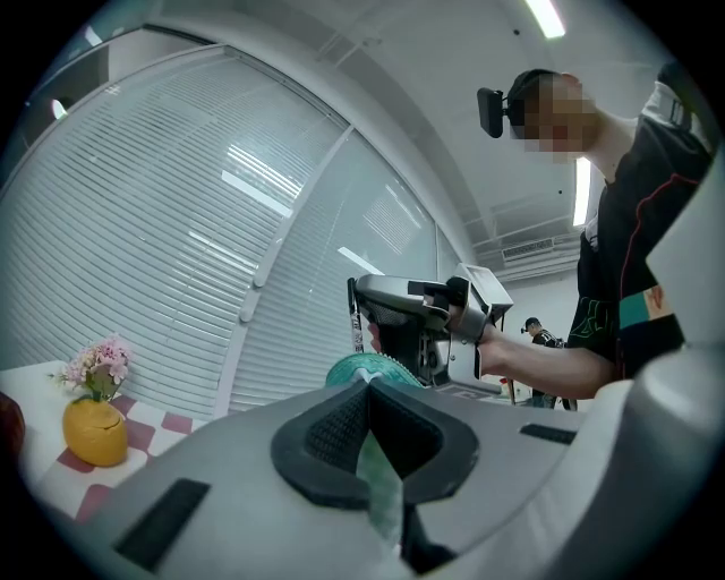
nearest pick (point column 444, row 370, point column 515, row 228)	Point column 444, row 370
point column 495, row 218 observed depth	2.19 meters
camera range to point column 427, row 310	0.17 meters
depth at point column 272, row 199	0.49 meters
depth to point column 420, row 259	1.12 meters
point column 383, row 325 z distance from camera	0.21 meters
